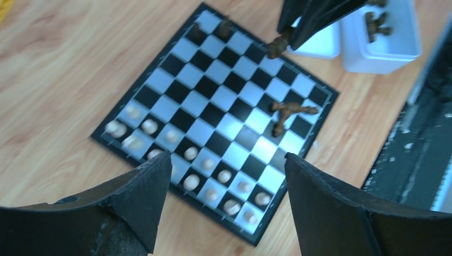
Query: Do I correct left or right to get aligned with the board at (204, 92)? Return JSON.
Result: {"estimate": "left"}
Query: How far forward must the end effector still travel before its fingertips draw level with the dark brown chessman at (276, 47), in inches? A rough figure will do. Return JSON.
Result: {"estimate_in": 5}
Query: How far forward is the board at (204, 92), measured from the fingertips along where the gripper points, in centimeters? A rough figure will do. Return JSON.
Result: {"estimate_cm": 19}
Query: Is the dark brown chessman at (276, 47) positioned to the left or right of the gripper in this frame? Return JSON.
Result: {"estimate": "right"}
